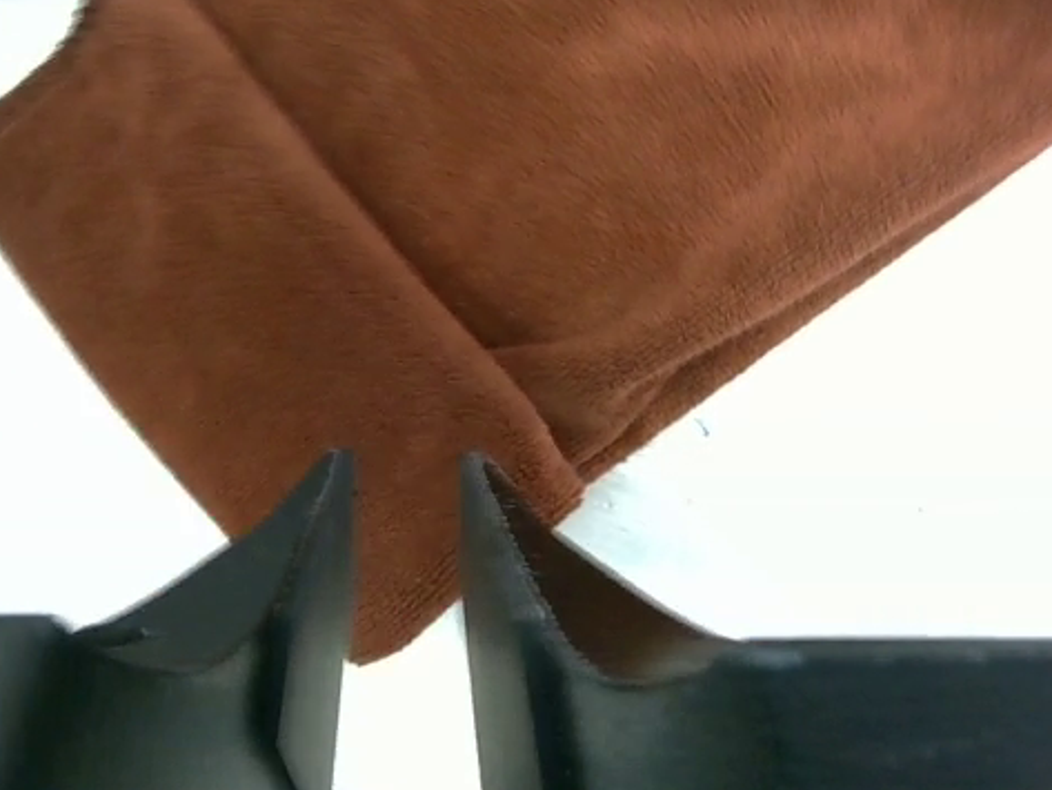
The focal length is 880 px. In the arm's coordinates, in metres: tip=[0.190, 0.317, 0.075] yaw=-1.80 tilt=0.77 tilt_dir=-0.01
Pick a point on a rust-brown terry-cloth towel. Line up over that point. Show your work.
Rust-brown terry-cloth towel: at (505, 123)
Going straight down, the gripper lands at: (441, 433)
Gap right in the image ≈ 0.011 m
Gap up in the image ≈ 0.065 m
Image right, in the arm's axes = (cos(yaw), sin(yaw)) = (cos(-1.80), sin(-1.80)) = (-0.227, -0.974)
Image up, in the arm's axes = (-sin(yaw), cos(yaw)) = (0.974, -0.227)
Move = gap right · image right + gap up · image up = 0.011 · (-0.227, -0.974) + 0.065 · (0.974, -0.227) = (0.061, -0.025) m
Goal = tip + move = (0.190, 0.317) + (0.061, -0.025) = (0.251, 0.292) m
Distance to move = √(0.061² + (-0.025)²) = 0.066 m
Lined up before the move (within 0.02 m)? 0.066 ≥ 0.02, so no
